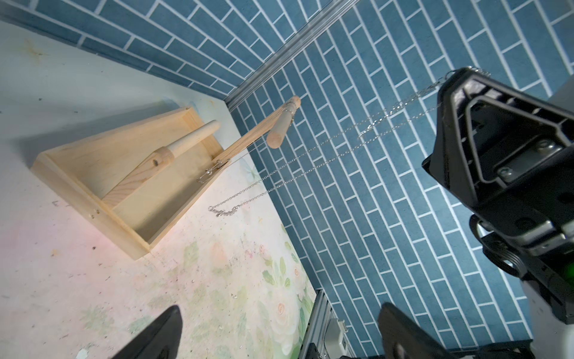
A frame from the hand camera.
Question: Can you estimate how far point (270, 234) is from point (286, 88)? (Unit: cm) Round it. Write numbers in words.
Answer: forty-five centimetres

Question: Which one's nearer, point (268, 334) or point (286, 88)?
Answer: point (268, 334)

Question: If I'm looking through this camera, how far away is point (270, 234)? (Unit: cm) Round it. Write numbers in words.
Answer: sixty centimetres

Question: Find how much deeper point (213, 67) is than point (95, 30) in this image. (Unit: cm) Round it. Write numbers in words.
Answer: twenty centimetres

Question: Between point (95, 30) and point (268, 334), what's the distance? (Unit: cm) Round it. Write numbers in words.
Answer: sixty-three centimetres

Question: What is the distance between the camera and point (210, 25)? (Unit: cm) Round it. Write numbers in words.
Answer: forty-four centimetres

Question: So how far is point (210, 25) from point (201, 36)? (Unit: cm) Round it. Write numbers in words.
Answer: three centimetres

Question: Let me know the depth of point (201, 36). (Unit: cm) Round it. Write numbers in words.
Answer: forty-five centimetres

